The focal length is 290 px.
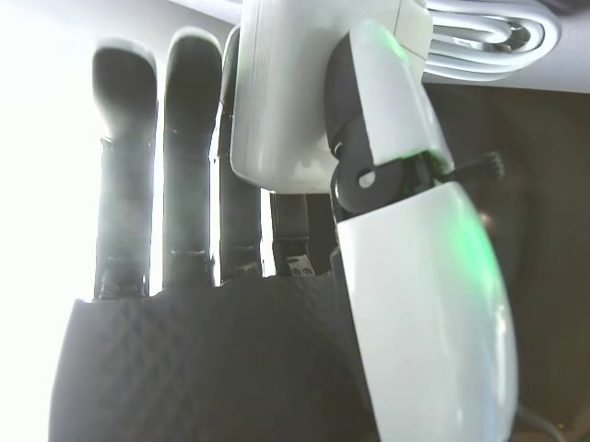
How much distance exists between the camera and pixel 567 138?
1.609 ft

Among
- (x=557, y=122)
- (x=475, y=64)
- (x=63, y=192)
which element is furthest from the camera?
(x=557, y=122)

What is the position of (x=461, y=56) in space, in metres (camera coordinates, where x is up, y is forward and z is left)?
(0.134, 0.220, -0.127)

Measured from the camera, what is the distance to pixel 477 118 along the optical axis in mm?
553

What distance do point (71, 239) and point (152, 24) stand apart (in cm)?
26.2

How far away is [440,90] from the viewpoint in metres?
0.57

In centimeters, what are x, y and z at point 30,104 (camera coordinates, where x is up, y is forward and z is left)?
(12.7, 28.2, 27.1)

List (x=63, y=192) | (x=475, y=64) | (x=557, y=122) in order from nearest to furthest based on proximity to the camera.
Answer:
(x=475, y=64) < (x=63, y=192) < (x=557, y=122)

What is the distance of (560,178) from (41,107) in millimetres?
776

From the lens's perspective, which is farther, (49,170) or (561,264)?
(561,264)

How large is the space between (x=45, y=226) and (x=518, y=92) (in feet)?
2.42

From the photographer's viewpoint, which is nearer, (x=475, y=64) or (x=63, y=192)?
(x=475, y=64)

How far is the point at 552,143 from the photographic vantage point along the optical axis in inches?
19.84

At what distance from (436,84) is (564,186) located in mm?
303

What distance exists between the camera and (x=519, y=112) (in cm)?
51.5

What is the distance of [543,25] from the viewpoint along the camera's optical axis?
182 millimetres

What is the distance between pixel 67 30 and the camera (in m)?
0.28

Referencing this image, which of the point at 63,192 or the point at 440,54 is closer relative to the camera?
the point at 440,54

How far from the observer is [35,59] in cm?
27.4

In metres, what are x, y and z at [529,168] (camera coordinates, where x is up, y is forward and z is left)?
(0.116, 0.532, -0.436)

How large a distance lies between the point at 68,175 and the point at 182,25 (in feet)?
0.72

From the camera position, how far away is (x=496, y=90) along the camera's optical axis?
1.713ft

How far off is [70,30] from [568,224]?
0.79m
